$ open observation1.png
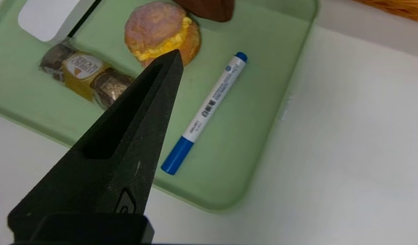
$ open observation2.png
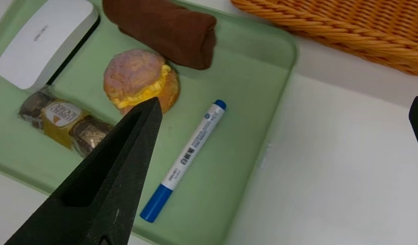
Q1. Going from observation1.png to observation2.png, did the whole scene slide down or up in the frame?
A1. Down

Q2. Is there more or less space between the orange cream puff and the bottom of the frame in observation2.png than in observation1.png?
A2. Less

